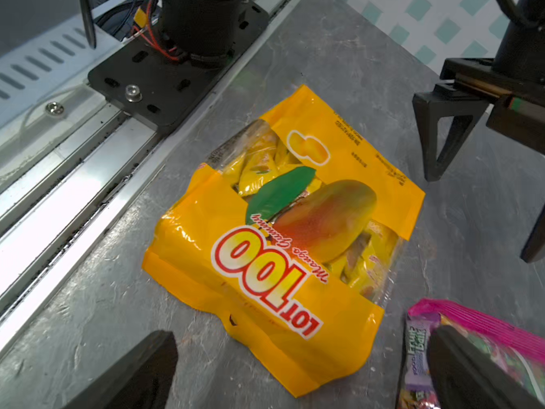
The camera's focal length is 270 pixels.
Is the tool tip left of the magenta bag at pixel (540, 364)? yep
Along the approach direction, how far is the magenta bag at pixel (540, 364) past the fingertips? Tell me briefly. Approximately 9.7 cm.
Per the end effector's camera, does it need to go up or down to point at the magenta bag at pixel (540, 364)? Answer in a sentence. Head down to aim at the magenta bag at pixel (540, 364).
